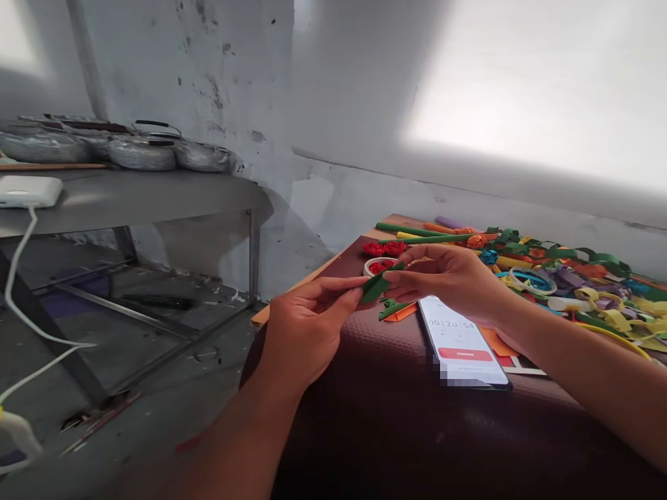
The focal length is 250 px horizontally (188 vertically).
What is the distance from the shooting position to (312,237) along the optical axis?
3.280 ft

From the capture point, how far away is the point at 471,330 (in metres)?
0.293

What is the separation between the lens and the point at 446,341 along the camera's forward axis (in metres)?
0.273

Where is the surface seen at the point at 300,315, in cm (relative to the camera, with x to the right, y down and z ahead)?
(-2.5, 7.3, 22.5)

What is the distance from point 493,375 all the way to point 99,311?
1588 mm

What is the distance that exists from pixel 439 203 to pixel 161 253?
4.834 feet

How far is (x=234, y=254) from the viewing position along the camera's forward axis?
1.288 m

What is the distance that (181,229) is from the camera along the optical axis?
134.2 cm

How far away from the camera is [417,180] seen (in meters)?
0.704

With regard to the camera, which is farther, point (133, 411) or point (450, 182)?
point (133, 411)

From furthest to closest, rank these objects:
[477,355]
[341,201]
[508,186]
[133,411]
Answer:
[133,411] → [341,201] → [508,186] → [477,355]

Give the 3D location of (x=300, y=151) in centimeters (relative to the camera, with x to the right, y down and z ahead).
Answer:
(-9.7, -41.0, 81.9)

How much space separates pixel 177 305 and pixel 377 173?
122.8 cm

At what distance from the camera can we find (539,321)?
0.185 m

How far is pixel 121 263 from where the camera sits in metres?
1.692

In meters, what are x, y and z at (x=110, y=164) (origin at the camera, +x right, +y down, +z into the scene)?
(-0.585, -0.308, 0.810)

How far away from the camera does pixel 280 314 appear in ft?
0.754

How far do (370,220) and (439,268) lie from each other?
2.012ft

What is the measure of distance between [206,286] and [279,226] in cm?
74.4

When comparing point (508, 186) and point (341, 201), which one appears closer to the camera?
point (508, 186)

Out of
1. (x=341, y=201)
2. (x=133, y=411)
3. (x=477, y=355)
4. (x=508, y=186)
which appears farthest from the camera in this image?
(x=133, y=411)

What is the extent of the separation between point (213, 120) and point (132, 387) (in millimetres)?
1213
